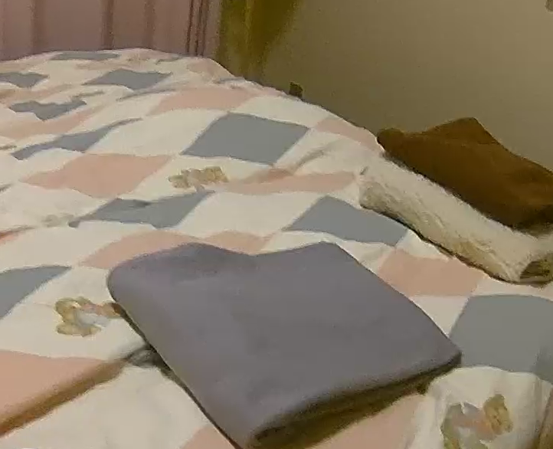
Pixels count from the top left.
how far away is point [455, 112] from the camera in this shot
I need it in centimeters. 182.1 centimeters
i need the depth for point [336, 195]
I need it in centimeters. 80.0 centimeters
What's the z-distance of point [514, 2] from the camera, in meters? 1.554 meters
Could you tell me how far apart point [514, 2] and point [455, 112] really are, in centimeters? 43.1 centimeters
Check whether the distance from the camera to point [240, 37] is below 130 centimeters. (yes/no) no
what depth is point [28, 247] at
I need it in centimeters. 54.3 centimeters
